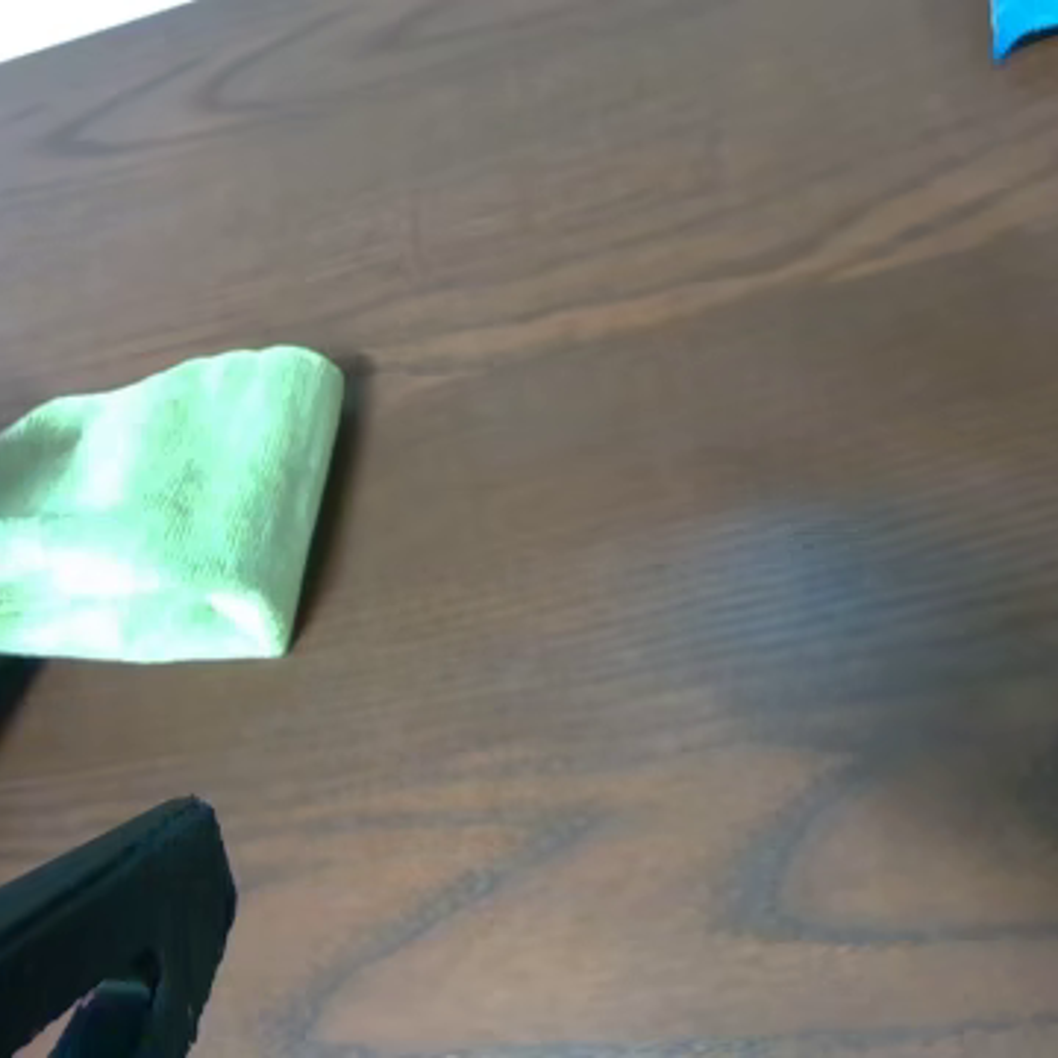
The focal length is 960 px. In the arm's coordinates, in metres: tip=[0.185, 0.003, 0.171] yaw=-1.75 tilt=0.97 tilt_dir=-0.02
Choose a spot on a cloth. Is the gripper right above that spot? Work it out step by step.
Cloth: at (104, 542)
Where the gripper would land: (829, 997)
Offset right in the image: about -0.225 m
Offset up in the image: about 0.132 m
Image right, in the arm's axes = (cos(yaw), sin(yaw)) = (cos(-1.75), sin(-1.75)) = (-0.178, -0.984)
Image up, in the arm's axes = (-sin(yaw), cos(yaw)) = (0.984, -0.178)
Move = offset right * image right + offset up * image up = -0.225 * (-0.178, -0.984) + 0.132 * (0.984, -0.178) = (0.170, 0.198) m
New position = tip + move = (0.185, 0.003) + (0.170, 0.198) = (0.355, 0.201) m
Distance to move = sqrt(0.170^2 + 0.198^2) = 0.261 m
Lined up (within 0.02 m)? 0.261 >= 0.02, so no
